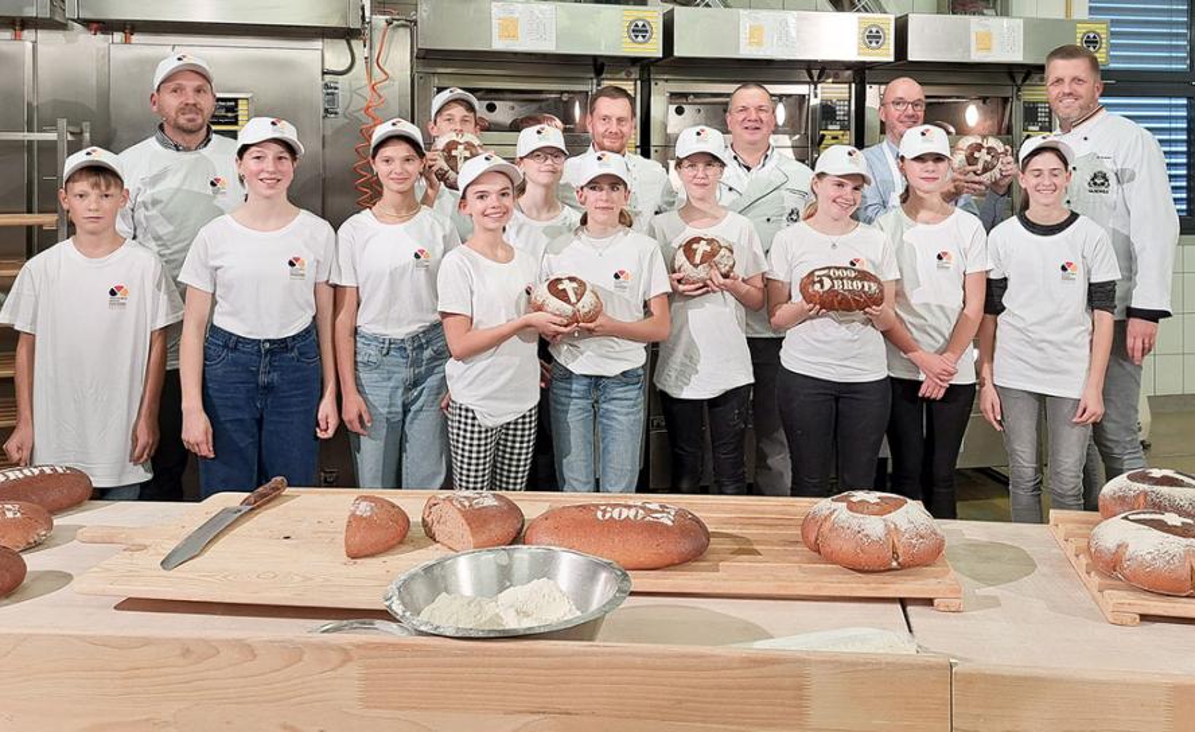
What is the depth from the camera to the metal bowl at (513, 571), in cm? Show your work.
Edges: (386, 593), (630, 591)
Physical span across the view ≈ 32.8 cm
Apparent span = √((630 - 386)² + (593 - 591)²) = 244 px
Focal length ≈ 1030 px
Depth = focal length · physical span / apparent span = 1030 · 32.8 / 244 = 138.5 cm
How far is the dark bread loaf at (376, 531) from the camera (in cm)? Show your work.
Edges: (344, 527), (410, 527)
Physical span across the view ≈ 10.1 cm
Apparent span = 410 - 344 = 66 px
Depth = focal length · physical span / apparent span = 1030 · 10.1 / 66 = 157.6 cm
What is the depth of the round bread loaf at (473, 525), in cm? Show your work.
Edges: (421, 521), (525, 521)
Physical span across the view ≈ 16.0 cm
Apparent span = 525 - 421 = 104 px
Depth = focal length · physical span / apparent span = 1030 · 16.0 / 104 = 158.5 cm
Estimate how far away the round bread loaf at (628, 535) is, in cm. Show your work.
Edges: (523, 535), (711, 535)
Physical span across the view ≈ 27.9 cm
Apparent span = 711 - 523 = 188 px
Depth = focal length · physical span / apparent span = 1030 · 27.9 / 188 = 152.9 cm
